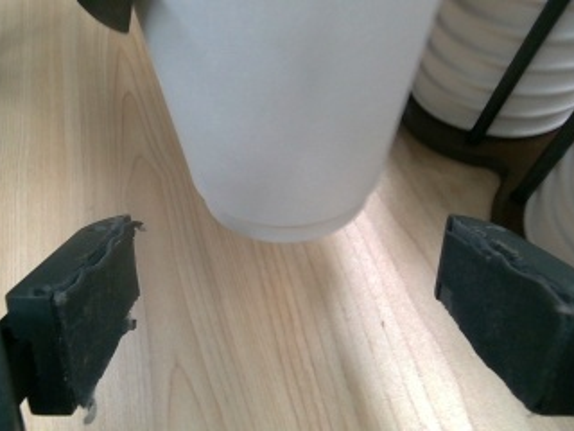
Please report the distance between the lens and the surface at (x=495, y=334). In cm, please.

It's about 7.9 cm away.

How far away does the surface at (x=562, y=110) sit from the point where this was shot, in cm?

The surface at (x=562, y=110) sits about 18.7 cm away.

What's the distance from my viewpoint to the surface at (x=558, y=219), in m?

Roughly 0.157 m.

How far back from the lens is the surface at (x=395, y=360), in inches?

6.6 in.

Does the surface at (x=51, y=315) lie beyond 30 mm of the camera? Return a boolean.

True

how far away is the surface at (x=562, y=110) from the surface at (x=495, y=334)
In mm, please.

Roughly 155 mm in a straight line.

